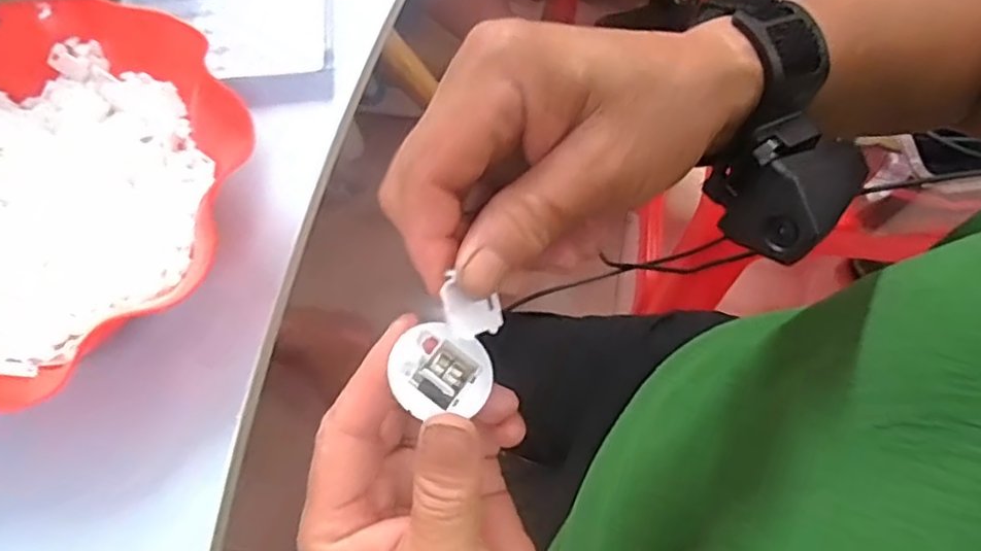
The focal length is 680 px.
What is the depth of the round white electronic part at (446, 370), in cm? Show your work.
Endpoints: (387, 370), (493, 370)
Physical size ~ 3.5 cm
Apparent size = 493 - 387 = 106 px
Distance = focal length * physical size / apparent size = 680 * 3.5 / 106 = 22.5 cm
